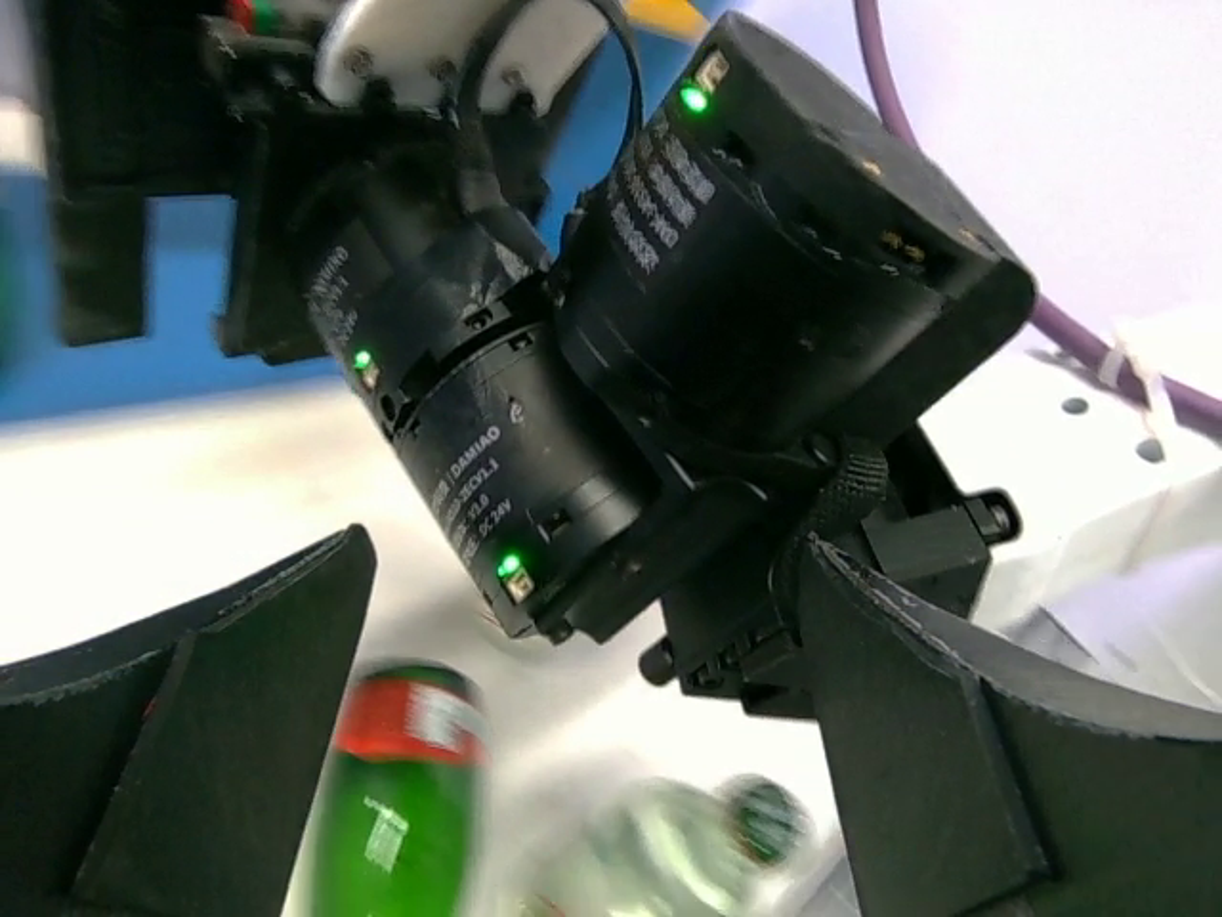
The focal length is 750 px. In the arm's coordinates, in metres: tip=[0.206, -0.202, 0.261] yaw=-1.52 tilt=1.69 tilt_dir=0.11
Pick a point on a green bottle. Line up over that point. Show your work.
Green bottle: at (401, 793)
Spot straight below the gripper: (578, 552)
Error right in the picture ≈ 0.015 m, after correcting for the viewing angle (in raw pixels, the point is left of the landing spot)
Error up in the picture ≈ 0.026 m, after correcting for the viewing angle (in raw pixels, the point is below the landing spot)
Picture right, in the arm's axes = (cos(yaw), sin(yaw)) = (cos(-1.52), sin(-1.52)) = (0.051, -0.999)
Picture up, in the arm's axes = (-sin(yaw), cos(yaw)) = (0.999, 0.051)
Move = error right × picture right + error up × picture up = 0.015 × (0.051, -0.999) + 0.026 × (0.999, 0.051) = (0.027, -0.014) m
New position = tip + move = (0.206, -0.202) + (0.027, -0.014) = (0.233, -0.216) m
Distance to move = √(0.027² + (-0.014)²) = 0.030 m
Lined up to begin with (within 0.02 m)? 0.030 ≥ 0.02, so no
